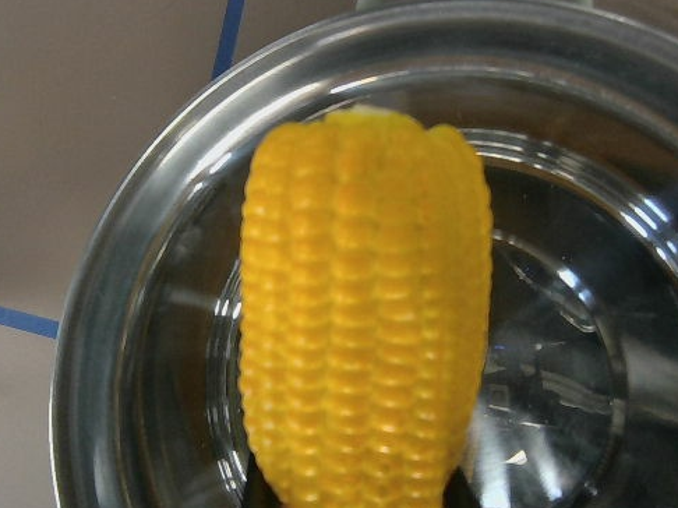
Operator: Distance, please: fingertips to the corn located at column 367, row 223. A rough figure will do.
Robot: 8 cm
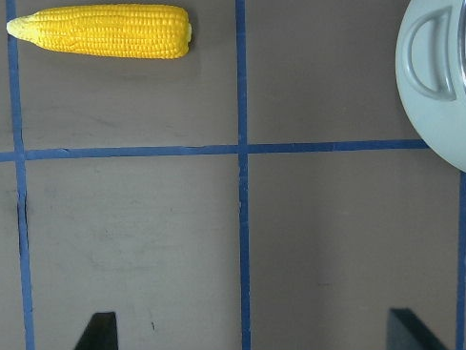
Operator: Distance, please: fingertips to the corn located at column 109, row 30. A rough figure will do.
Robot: 34 cm
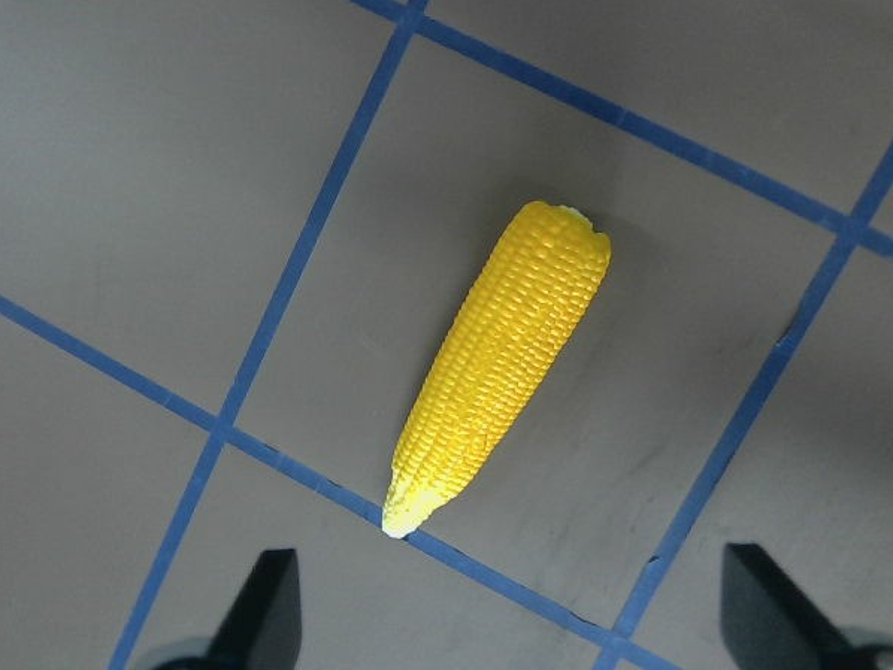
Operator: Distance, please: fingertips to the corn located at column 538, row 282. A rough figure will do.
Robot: 16 cm
